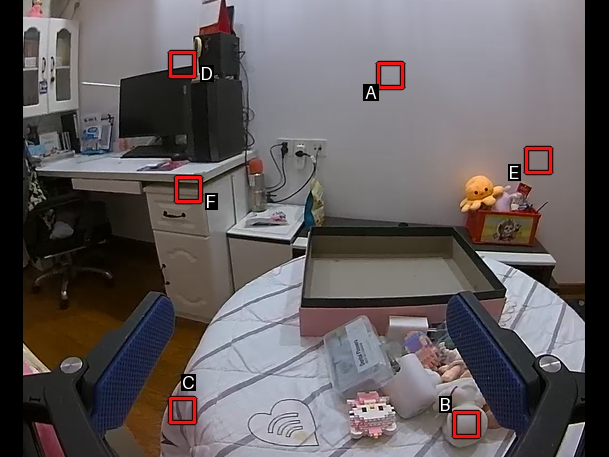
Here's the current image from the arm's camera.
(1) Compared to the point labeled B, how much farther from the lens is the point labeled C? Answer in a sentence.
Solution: The point labeled C is farther from the camera than the point labeled B by 0.08 metres.
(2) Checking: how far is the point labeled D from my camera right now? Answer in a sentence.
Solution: The camera sees the point labeled D at a depth of 1.59 metres.
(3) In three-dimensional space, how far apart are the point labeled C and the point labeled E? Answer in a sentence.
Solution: The vector from the point labeled C to the point labeled E has a length of 1.73 metres.
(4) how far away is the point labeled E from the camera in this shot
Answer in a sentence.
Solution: Along the camera's viewing axis, the point labeled E is 1.31 metres out.
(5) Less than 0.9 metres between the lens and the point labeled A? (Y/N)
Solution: N
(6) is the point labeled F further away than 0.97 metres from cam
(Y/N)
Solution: Y
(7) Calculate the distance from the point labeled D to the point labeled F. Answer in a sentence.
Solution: The actual distance between the point labeled D and the point labeled F is close to 0.88 metres.
